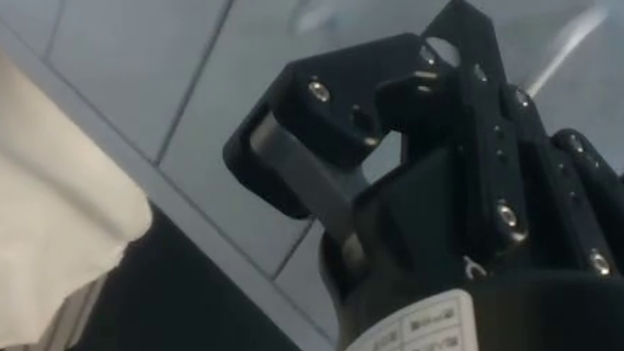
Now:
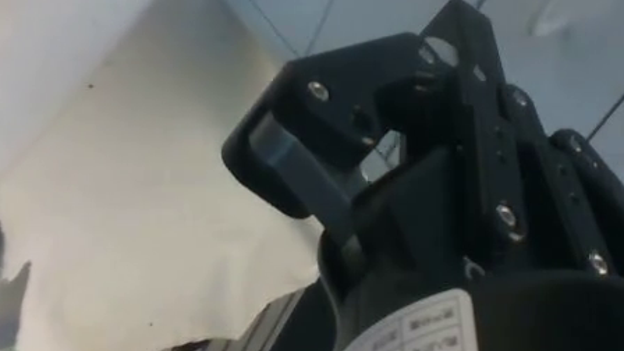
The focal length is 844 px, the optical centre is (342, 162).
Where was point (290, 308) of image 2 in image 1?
[93, 296]
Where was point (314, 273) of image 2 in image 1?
[115, 257]
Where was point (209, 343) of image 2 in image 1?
out of view
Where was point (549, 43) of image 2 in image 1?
[315, 37]
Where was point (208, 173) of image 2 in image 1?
out of view
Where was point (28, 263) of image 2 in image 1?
out of view
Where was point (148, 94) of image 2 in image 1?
out of view
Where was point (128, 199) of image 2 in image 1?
out of view
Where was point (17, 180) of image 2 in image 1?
out of view
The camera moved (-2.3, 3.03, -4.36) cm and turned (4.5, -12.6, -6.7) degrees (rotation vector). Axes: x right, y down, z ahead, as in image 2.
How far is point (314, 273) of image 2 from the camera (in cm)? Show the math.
Same point in image 1: (115, 257)
Lens distortion: small
Corrected for the turn = (115, 257) rotated by (-4.5, 12.6, 6.7) degrees = (291, 304)
Parallax in y = 304 − 273 = 31 px
Pixels from centre = 304 − 162 = 142 px
Depth = (focal length × move down − pixels from centre × move ahead) ÷ parallax = (844 × 3.03 − 142 × (-4.36)) ÷ 31 = (2557.32 − (-619.12)) ÷ 31 = 3176.44 ÷ 31 = 102.5 cm
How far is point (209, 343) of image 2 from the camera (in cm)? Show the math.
Same point in image 1: out of view, so can't triangulate
Depth by eye ≈ 101.1 cm
